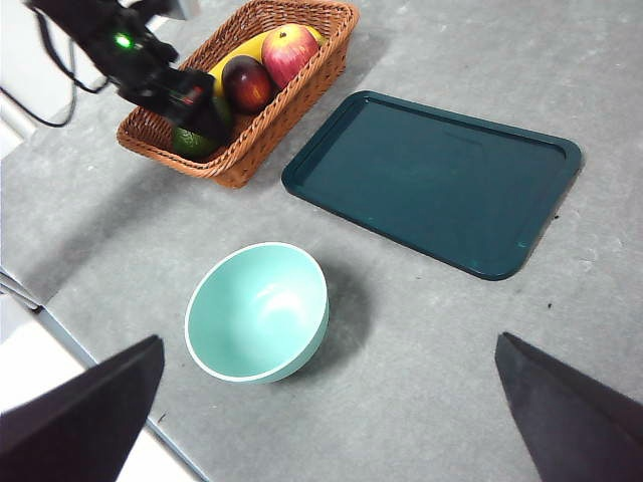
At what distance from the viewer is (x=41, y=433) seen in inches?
3.07

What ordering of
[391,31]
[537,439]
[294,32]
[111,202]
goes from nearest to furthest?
[537,439], [294,32], [111,202], [391,31]

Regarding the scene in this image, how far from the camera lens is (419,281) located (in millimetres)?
395

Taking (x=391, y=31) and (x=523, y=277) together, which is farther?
(x=391, y=31)

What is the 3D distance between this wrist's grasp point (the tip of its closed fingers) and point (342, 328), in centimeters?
27.2

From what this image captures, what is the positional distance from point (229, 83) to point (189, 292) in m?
0.26

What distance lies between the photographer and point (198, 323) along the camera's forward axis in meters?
0.37

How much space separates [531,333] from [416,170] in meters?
0.20

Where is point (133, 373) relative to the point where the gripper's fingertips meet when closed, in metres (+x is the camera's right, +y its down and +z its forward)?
(-0.047, 0.001, -0.018)

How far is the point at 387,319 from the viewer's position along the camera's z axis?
1.258 feet

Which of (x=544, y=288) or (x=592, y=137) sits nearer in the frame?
(x=544, y=288)

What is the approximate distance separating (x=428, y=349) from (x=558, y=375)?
0.893 feet

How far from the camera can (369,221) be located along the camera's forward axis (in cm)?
43.8

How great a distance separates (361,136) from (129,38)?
0.25 metres

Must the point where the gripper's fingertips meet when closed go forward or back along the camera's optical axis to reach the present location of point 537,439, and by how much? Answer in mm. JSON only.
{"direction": "back", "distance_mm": 21}

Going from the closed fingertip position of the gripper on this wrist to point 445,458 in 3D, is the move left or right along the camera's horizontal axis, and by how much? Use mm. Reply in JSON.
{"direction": "right", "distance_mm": 79}

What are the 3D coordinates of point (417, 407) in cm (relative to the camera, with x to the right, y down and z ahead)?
(6.5, 12.5, 33.8)

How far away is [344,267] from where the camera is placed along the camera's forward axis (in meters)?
0.42

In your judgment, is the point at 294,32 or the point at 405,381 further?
the point at 294,32

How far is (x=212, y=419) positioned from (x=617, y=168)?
1.352 ft

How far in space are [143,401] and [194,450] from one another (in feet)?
0.96

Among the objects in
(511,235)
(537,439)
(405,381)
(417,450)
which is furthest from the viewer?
(511,235)

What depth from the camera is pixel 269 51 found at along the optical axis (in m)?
0.54

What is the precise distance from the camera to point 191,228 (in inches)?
20.04

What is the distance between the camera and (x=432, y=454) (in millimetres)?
318

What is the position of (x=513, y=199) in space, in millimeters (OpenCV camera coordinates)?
(166, -36, 410)

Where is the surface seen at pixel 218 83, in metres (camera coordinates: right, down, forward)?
(-0.137, -0.192, 0.560)
